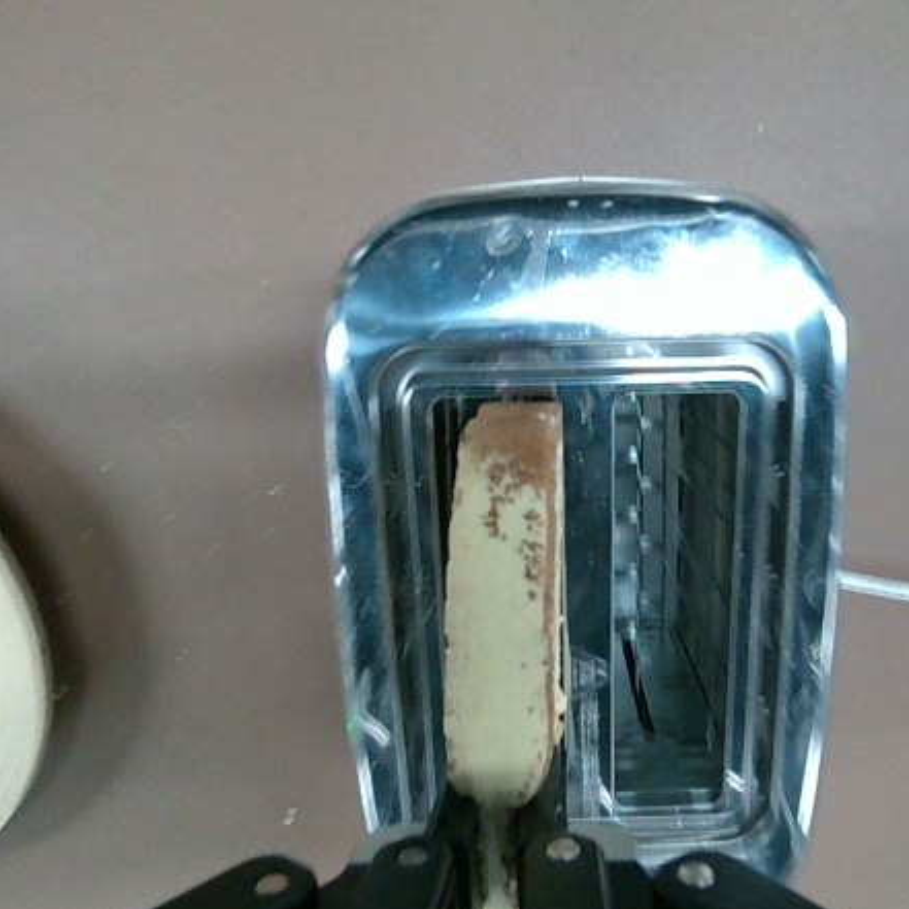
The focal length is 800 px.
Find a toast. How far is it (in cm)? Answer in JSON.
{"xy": [510, 596], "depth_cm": 13.0}
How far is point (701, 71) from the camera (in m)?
0.366
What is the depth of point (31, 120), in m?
0.365
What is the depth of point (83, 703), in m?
0.441
